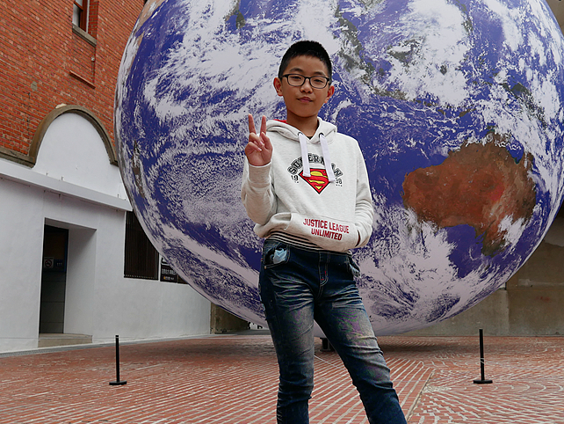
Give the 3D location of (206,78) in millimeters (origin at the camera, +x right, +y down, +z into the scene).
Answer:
(-723, -1290, 6715)

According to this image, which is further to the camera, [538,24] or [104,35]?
[104,35]

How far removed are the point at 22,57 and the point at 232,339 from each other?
7829 mm

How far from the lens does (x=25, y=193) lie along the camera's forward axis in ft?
42.8

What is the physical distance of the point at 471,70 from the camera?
257 inches

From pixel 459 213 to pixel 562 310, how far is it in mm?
12001

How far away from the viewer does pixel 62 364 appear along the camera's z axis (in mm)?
9626

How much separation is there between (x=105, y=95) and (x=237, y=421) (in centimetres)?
1305

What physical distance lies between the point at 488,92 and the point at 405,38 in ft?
3.20

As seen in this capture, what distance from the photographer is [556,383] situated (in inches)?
265

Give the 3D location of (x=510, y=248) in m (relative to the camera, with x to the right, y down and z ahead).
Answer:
(2.46, 0.39, 7.28)

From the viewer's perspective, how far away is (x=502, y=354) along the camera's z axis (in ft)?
33.7

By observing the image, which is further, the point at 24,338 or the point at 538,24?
the point at 24,338

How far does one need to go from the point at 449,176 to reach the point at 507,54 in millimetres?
1384

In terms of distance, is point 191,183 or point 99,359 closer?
point 191,183

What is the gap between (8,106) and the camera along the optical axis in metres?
13.1

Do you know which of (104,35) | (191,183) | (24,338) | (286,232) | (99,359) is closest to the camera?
(286,232)

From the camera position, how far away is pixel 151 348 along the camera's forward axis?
12604mm

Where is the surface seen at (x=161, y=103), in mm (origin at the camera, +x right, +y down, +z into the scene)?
(-1214, -1097, 7032)

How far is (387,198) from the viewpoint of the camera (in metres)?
6.54

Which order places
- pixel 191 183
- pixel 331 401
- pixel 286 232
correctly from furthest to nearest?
1. pixel 191 183
2. pixel 331 401
3. pixel 286 232

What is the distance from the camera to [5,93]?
42.8 ft

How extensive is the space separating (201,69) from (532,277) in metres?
13.2
